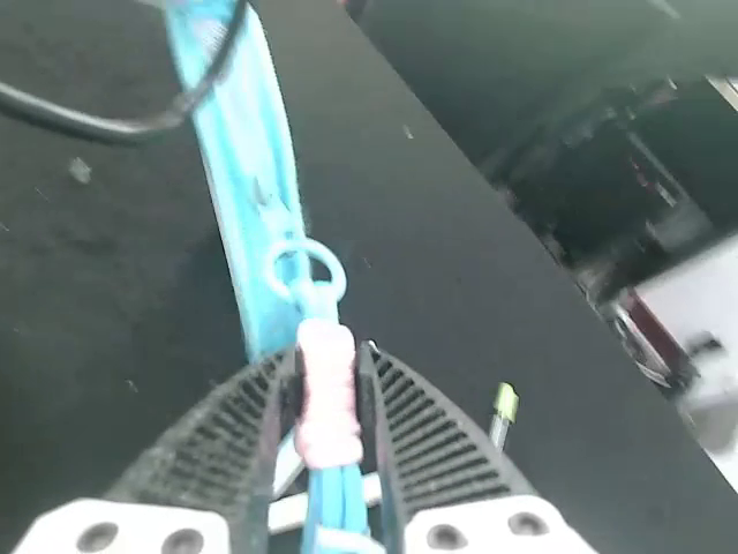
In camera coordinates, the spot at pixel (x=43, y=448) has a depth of 27.0 centimeters.
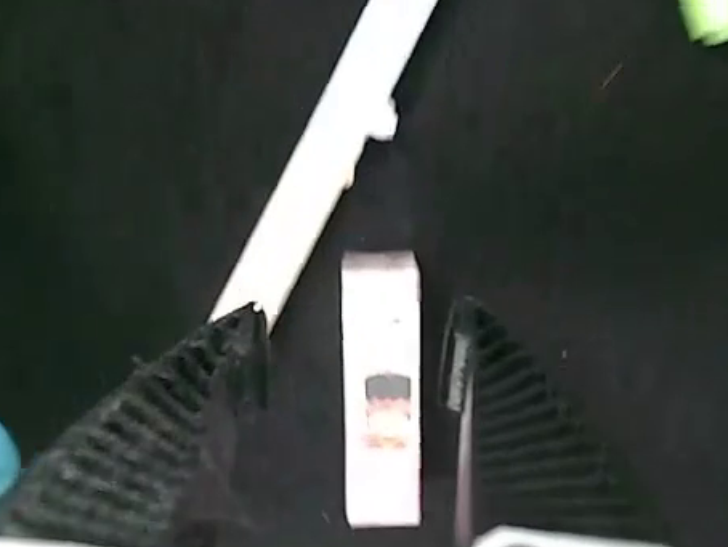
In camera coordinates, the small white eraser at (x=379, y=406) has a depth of 16.0 centimeters.
